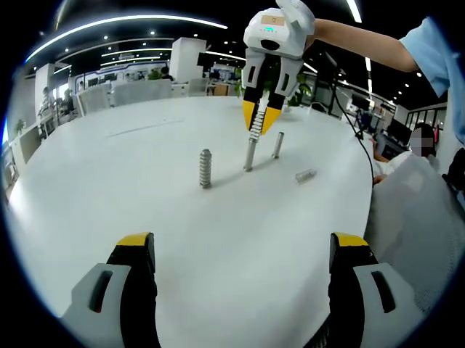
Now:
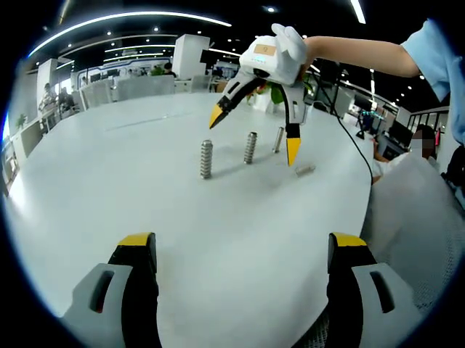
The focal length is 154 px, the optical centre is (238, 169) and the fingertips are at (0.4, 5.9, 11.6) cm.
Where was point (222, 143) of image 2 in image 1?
[221, 151]
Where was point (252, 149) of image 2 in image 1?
[251, 156]
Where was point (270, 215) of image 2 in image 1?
[272, 224]
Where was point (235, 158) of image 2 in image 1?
[234, 166]
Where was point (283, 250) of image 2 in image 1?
[285, 257]
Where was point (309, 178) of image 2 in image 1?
[309, 184]
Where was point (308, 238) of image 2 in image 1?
[308, 242]
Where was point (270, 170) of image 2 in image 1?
[270, 177]
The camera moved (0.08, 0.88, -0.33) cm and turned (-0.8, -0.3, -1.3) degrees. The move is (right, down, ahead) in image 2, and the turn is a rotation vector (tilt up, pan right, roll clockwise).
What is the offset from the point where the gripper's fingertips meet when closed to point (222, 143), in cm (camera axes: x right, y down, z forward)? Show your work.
In image 1: (221, 151)
Lens distortion: small
With the camera's turn undone = (221, 151) rotated by (0.8, 0.3, 1.3) degrees = (222, 148)
Shift in y = 148 - 143 = 5 px, too small to triangulate
Estimated depth ~ 34.3 cm
Right of the camera = (x - centre x) * depth / focal length = (222 - 238) * 34.3 / 154 = -3.6 cm
Down from the camera = (y - centre y) * depth / focal length = (143 - 169) * 34.3 / 154 = -5.8 cm
From the fingertips = (right, down, depth) - fingertips = (-3.6, -5.8, 34.3) - (0.4, 5.9, 11.6) = (-4.0, -11.7, 22.7) cm
Between the fingers? no
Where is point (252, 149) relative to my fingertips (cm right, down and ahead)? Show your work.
In image 1: (251, 156)
Lens distortion: small
With the camera's turn undone = (251, 156) rotated by (0.8, 0.3, 1.3) degrees = (252, 154)
Shift in y = 154 - 149 = 5 px, too small to triangulate
Estimated depth ~ 26.6 cm
Right of the camera = (x - centre x) * depth / focal length = (252 - 238) * 26.6 / 154 = 2.4 cm
Down from the camera = (y - centre y) * depth / focal length = (149 - 169) * 26.6 / 154 = -3.5 cm
From the fingertips = (right, down, depth) - fingertips = (2.4, -3.5, 26.6) - (0.4, 5.9, 11.6) = (2.0, -9.4, 15.0) cm
Between the fingers? no
